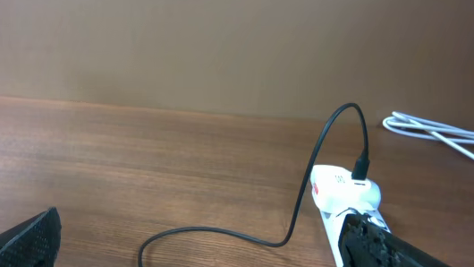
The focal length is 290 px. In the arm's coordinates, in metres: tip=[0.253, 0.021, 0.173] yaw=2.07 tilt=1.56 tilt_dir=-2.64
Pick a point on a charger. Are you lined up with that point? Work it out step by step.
Charger: at (347, 189)
Where the gripper would land if lowered straight down: below the picture
Error right in the picture ≈ 0.171 m
Error up in the picture ≈ 0.195 m
Picture right, in the arm's axes = (cos(yaw), sin(yaw)) = (cos(2.07), sin(2.07)) = (-0.479, 0.878)
Picture up, in the arm's axes = (-sin(yaw), cos(yaw)) = (-0.878, -0.479)
Move = error right · picture right + error up · picture up = 0.171 · (-0.479, 0.878) + 0.195 · (-0.878, -0.479) = (-0.253, 0.057) m
Goal = tip + move = (0.253, 0.021) + (-0.253, 0.057) = (0.000, 0.078) m
Length of the move = √((-0.253)² + 0.057²) = 0.259 m
Lined up (within 0.02 m)? 0.259 ≥ 0.02, so no
